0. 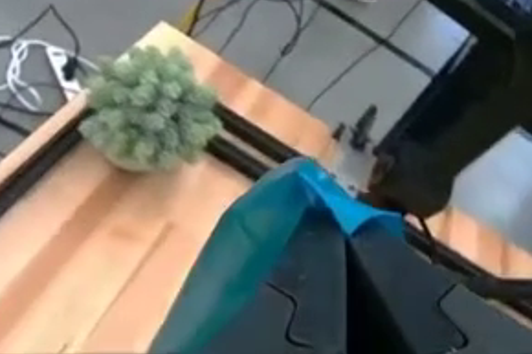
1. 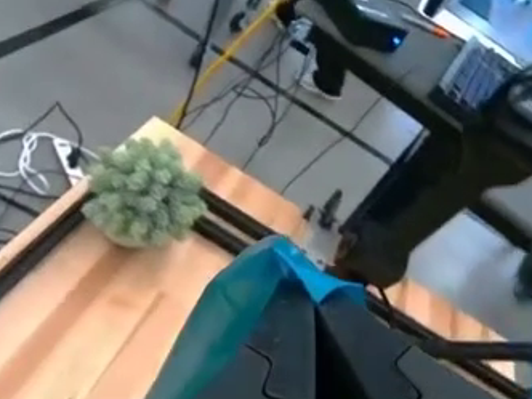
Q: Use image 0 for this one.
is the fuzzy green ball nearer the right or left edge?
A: Left
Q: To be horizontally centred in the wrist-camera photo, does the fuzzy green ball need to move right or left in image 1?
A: Right
